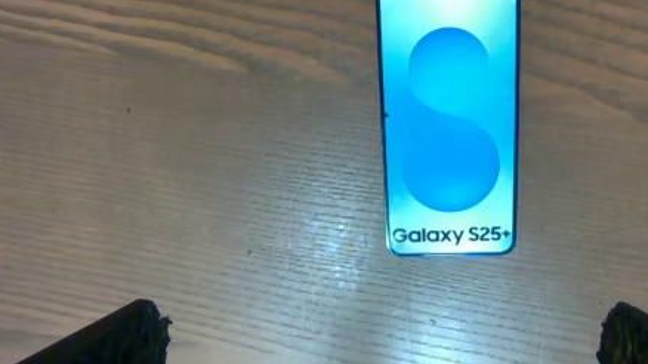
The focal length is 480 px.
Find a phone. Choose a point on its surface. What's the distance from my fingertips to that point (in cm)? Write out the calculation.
Where the fingertips would meet: at (381, 329), depth ≈ 9.5 cm
Phone: at (447, 12), depth ≈ 25.5 cm
Ahead = object depth - fingertip depth = 25.5 - 9.5 = 16.0 cm
Right of the fingertips ≈ 3.3 cm
Down from the fingertips ≈ -11.1 cm
Straight-line distance = √(ahead² + right² + down²) = √(16.0² + 3.3² + (-11.1)²) = 19.8 cm
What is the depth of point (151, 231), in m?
0.30
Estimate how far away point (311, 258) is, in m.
0.30
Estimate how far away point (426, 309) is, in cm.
30.4
